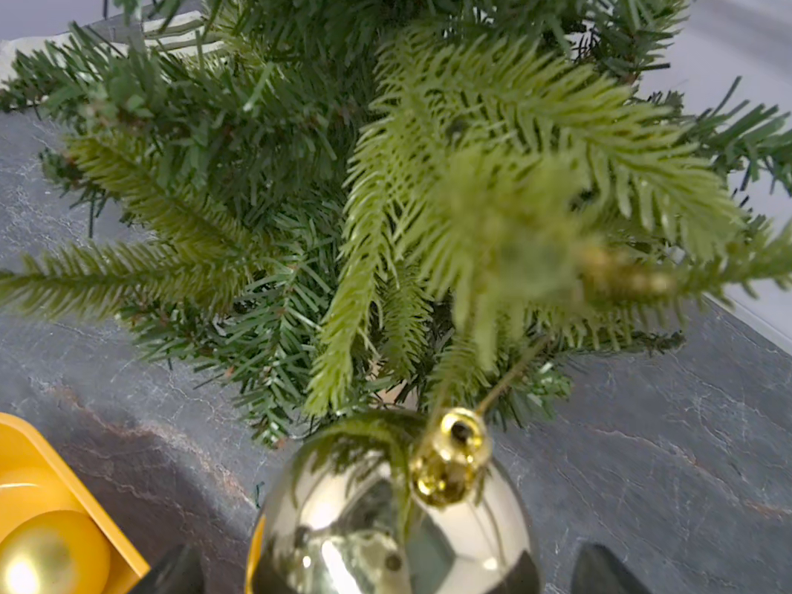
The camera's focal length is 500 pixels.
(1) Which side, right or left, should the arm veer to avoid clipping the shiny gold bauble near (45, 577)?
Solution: right
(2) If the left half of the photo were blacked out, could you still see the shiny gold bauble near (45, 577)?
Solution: no
